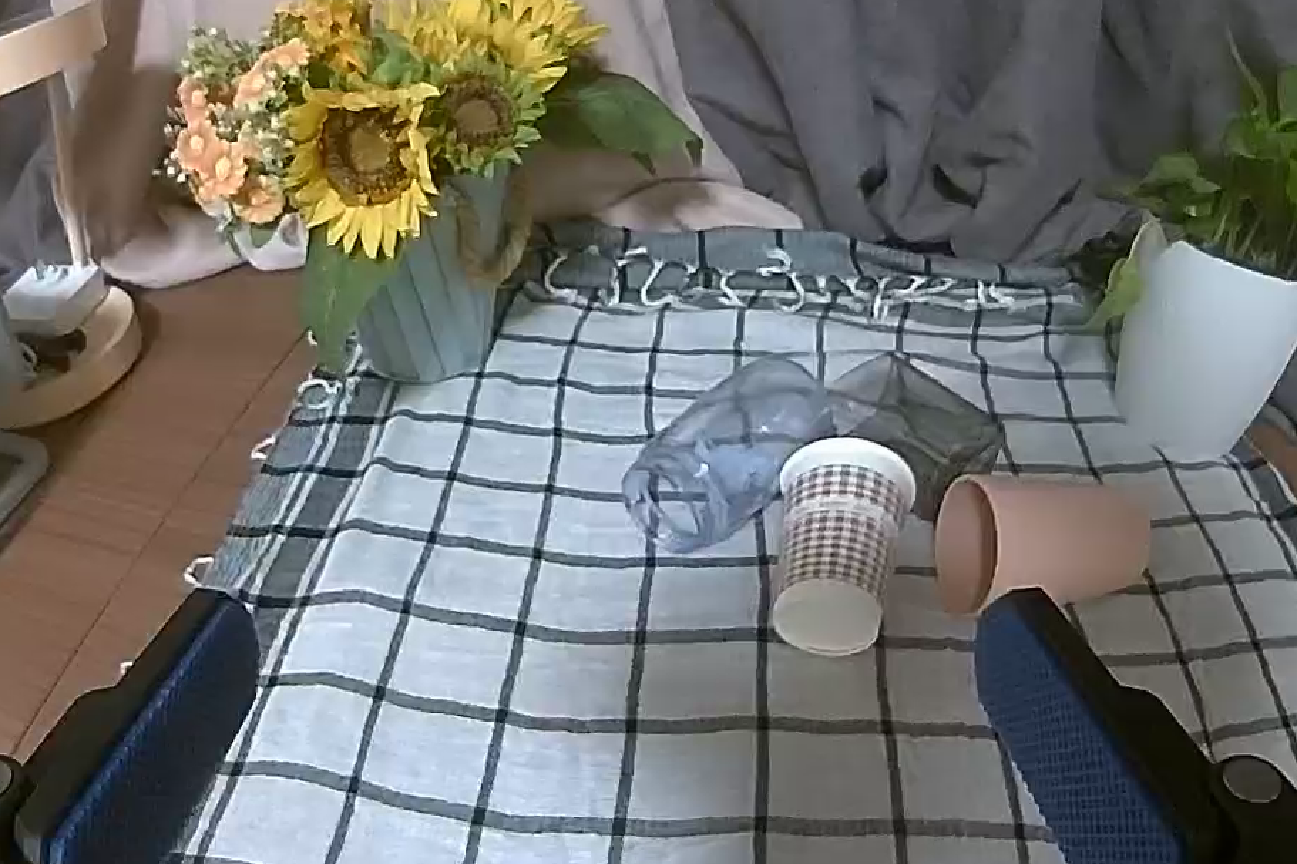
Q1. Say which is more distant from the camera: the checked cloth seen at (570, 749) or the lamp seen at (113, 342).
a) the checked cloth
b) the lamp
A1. b

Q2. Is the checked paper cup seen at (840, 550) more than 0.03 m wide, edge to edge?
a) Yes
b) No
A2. a

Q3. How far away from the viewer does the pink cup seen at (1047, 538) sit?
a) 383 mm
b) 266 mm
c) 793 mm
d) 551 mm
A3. a

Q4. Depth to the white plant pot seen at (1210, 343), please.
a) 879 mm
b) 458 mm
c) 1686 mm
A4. b

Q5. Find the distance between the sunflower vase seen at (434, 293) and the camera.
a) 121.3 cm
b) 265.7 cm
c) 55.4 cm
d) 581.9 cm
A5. c

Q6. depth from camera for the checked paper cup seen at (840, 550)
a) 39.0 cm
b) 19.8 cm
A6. a

